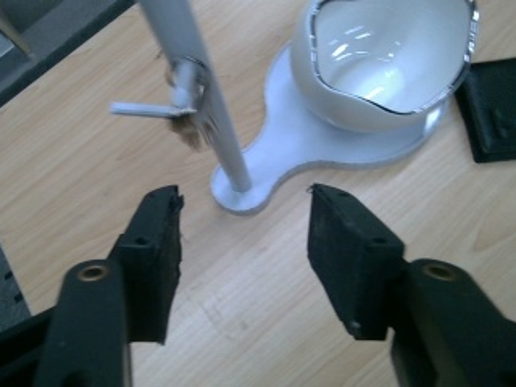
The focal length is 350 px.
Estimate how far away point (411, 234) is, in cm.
29.3
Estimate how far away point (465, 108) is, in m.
0.312
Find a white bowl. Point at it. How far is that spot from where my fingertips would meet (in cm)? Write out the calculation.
Where the fingertips would meet: at (239, 216), depth: about 11.4 cm
White bowl: at (381, 52), depth: about 33.1 cm
Ahead = object depth - fingertip depth = 33.1 - 11.4 = 21.7 cm
Right of the fingertips: about 15.3 cm
Down from the fingertips: about -14.2 cm
Total distance = sqrt(ahead^2 + right^2 + down^2) = sqrt(21.7^2 + 15.3^2 + (-14.2)^2) = 30.1 cm
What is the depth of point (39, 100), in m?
0.443
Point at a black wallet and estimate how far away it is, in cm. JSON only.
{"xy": [502, 94], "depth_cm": 30.1}
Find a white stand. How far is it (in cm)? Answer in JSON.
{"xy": [299, 144], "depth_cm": 33.0}
